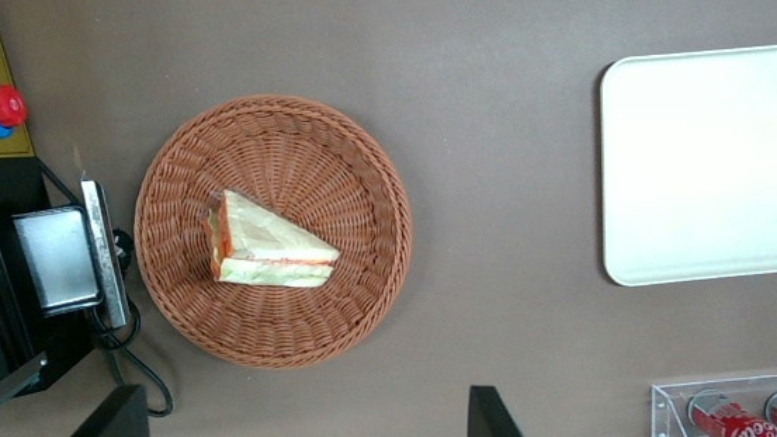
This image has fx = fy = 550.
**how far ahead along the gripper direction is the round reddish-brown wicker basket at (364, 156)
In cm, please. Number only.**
42

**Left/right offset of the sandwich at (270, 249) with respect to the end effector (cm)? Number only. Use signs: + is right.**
-7

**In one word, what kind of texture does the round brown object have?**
Woven

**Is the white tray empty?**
Yes, there is nothing on the part of the white tray that I can see.

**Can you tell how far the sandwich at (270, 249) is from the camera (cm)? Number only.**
52

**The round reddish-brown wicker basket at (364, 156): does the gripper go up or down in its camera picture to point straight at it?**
up

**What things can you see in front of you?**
I can see a sandwich wedge in a round basket, a white tray, red cans in a clear container, and some black and metal equipment with cables.

